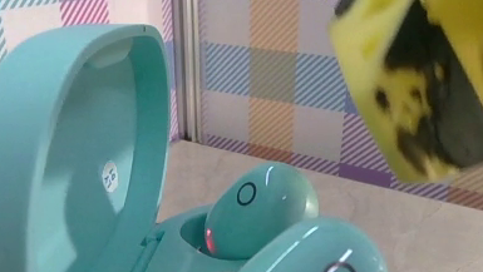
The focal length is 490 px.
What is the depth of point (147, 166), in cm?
12.2
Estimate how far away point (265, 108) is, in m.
0.871
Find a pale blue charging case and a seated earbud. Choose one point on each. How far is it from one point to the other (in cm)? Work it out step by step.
Pale blue charging case: at (65, 262), depth ≈ 8.9 cm
Seated earbud: at (272, 196), depth ≈ 9.4 cm
Offset in the image plane ≈ 3.9 cm
Depth offset = 9.4 − 8.9 = 0.5 cm
Total distance = √(offset in the image plane² + depth offset²) = √(3.9² + 0.5²) = 3.9 cm
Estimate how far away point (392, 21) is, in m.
0.069
